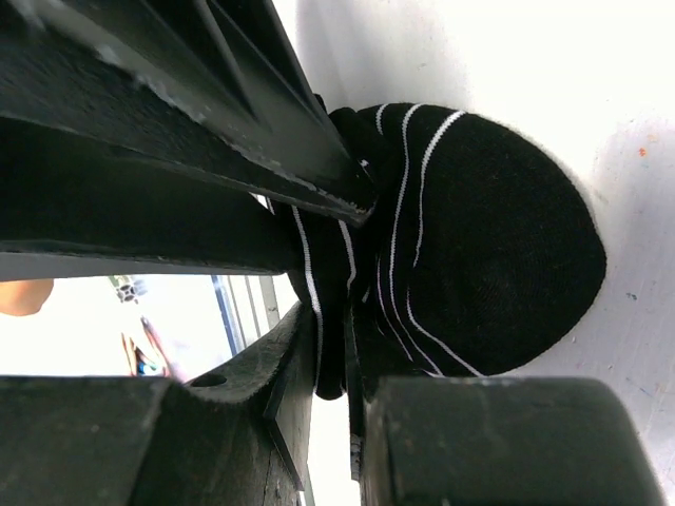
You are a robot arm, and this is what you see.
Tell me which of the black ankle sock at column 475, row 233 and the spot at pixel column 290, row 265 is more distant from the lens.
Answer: the spot at pixel column 290, row 265
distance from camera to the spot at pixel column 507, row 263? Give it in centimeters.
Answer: approx. 9.6 cm
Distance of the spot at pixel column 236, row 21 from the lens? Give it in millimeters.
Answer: approx. 86 mm
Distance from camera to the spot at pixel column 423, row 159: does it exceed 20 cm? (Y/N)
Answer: N
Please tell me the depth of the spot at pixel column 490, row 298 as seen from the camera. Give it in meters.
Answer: approx. 0.102 m
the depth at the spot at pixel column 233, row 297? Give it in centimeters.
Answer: approx. 27.9 cm
